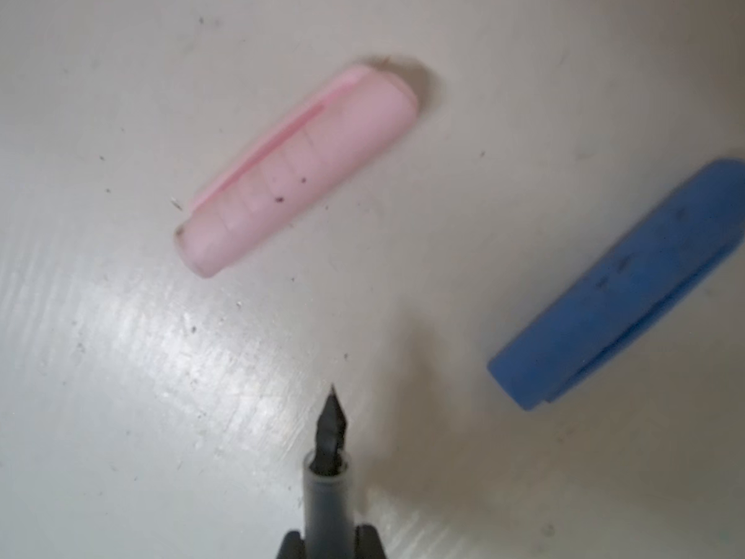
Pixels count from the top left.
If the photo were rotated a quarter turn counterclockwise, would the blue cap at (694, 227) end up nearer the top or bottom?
top
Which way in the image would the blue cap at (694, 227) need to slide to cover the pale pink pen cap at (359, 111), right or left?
left
